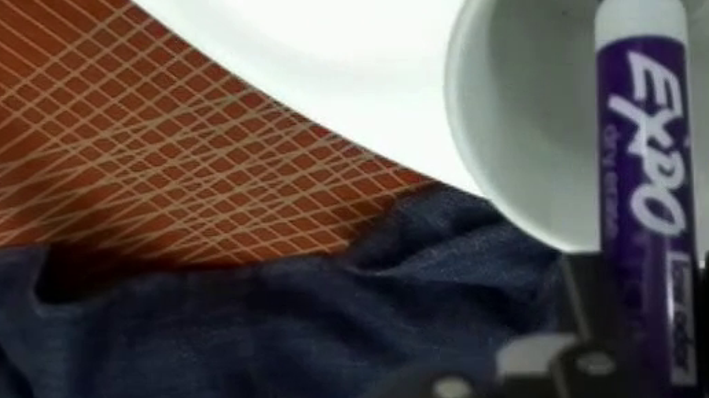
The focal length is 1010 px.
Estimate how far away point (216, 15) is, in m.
0.28
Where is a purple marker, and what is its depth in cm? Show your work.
Pixel: (643, 162)
Opposite edges: (600, 164), (690, 160)
Span in pixels = sqrt((690 - 600)^2 + (164 - 160)^2) = 90 px
True span: about 1.5 cm
Depth = focal length * true span / span in pixels = 1010 * 1.5 / 90 = 16.8 cm
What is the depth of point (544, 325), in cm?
67.1
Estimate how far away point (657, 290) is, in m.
0.16
